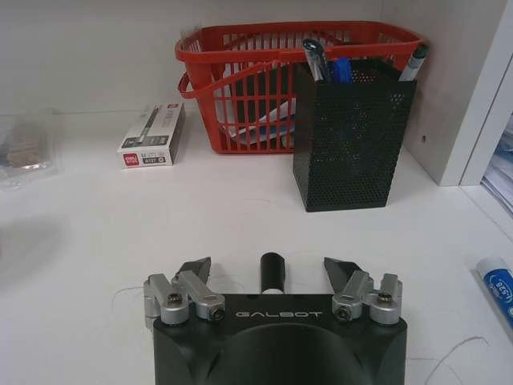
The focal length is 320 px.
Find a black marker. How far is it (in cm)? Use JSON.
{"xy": [273, 273], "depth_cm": 20.1}
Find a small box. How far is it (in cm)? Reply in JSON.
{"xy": [153, 135], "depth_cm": 36.7}
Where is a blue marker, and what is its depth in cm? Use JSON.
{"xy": [497, 280], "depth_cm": 19.4}
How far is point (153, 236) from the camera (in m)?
0.258
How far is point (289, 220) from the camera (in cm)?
26.9
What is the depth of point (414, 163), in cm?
33.7
